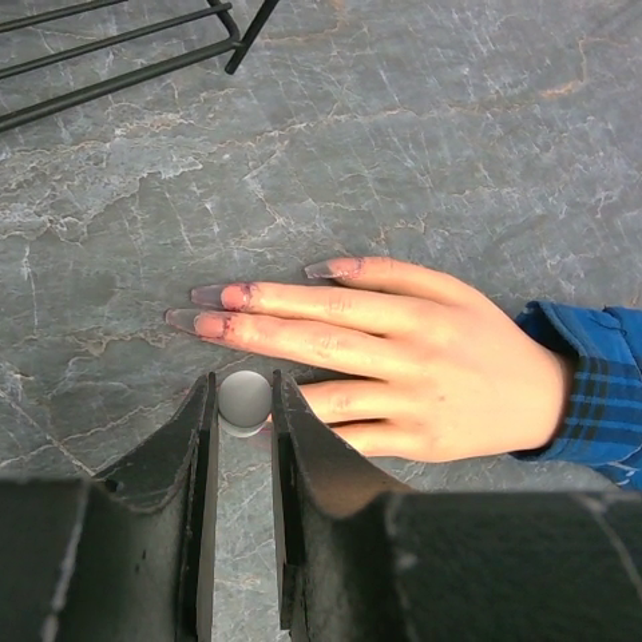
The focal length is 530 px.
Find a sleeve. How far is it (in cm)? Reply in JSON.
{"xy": [615, 431], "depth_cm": 24.0}
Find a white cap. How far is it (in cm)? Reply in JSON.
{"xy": [244, 391], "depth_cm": 13.7}
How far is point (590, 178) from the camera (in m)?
0.385
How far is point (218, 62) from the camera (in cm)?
24.6
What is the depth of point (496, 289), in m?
0.301
